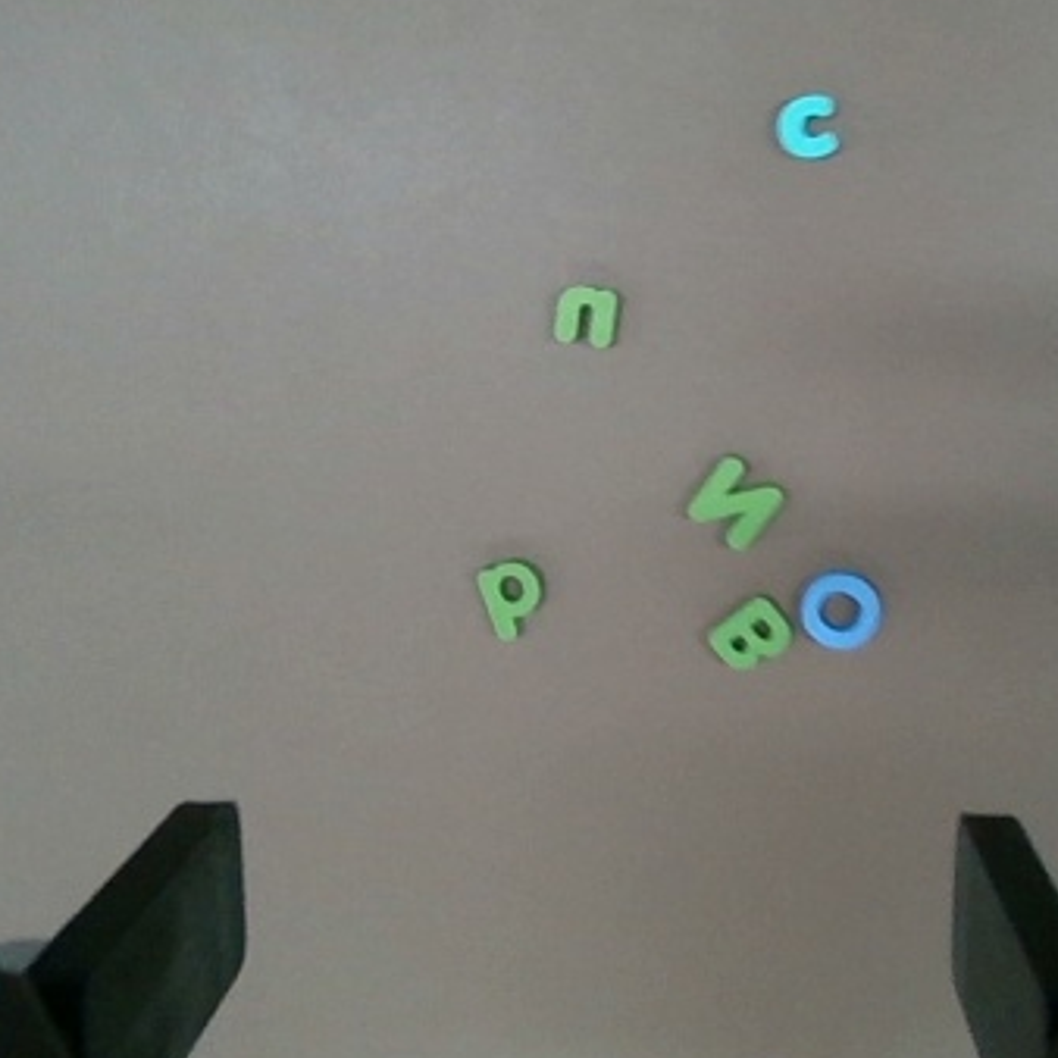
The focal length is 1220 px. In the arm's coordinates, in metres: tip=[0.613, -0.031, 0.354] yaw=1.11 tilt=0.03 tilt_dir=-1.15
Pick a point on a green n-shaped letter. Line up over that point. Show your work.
Green n-shaped letter: at (752, 508)
Spot straight below the gripper: (670, 466)
Offset right in the picture: about 0.034 m
Offset up in the picture: about -0.018 m
Picture right, in the arm's axes = (cos(yaw), sin(yaw)) = (cos(1.11), sin(1.11)) = (0.445, 0.896)
Picture up, in the arm's axes = (-sin(yaw), cos(yaw)) = (-0.896, 0.445)
Move = offset right * picture right + offset up * picture up = 0.034 * (0.445, 0.896) + (-0.018) * (-0.896, 0.445) = (0.031, 0.022) m
Goal = tip + move = (0.613, -0.031) + (0.031, 0.022) = (0.644, -0.009) m
Distance to move = sqrt(0.031^2 + 0.022^2) = 0.038 m
Already lined up (within 0.02 m)? 0.038 >= 0.02, so no
